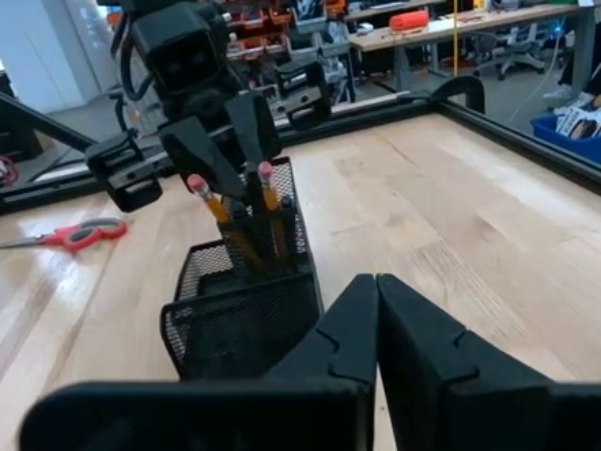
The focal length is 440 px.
How far do the fingertips need to slide left or right to match up with the black organizer located at <241, 314>? [centimetres] Reply in plain English.
I need to move sideways to line up with the black organizer located at <241, 314>, and the move is 6.6 cm left.

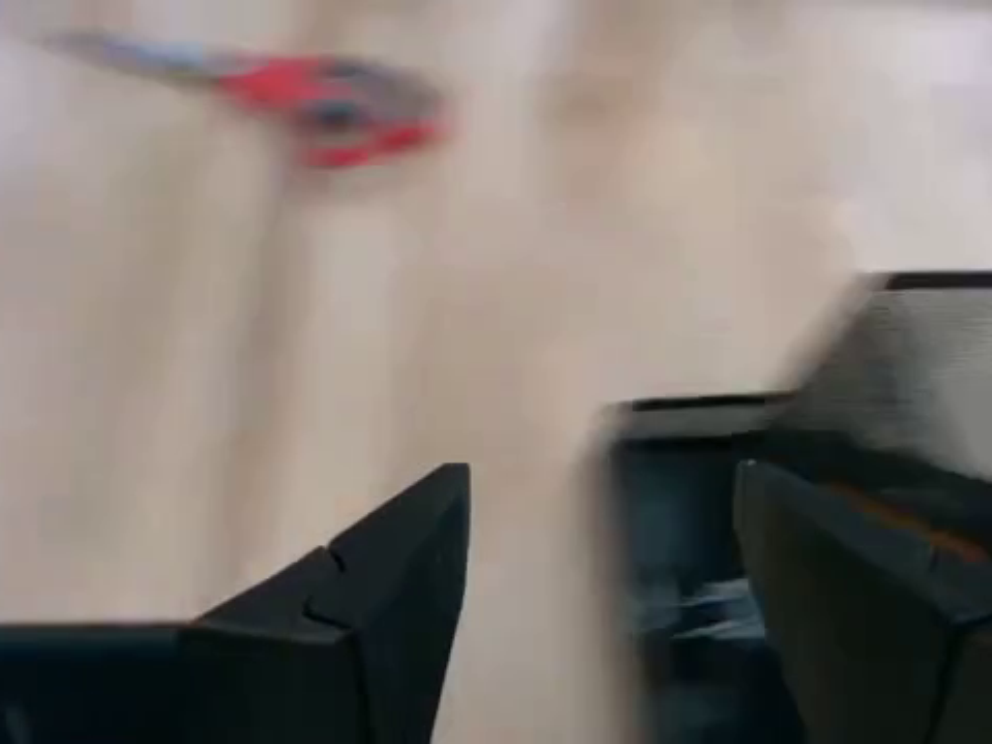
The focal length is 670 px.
How far do the fingertips need to slide left or right to match up with the scissors? [centimetres] Reply in plain English.
I need to move sideways to line up with the scissors, and the move is 8.9 cm left.

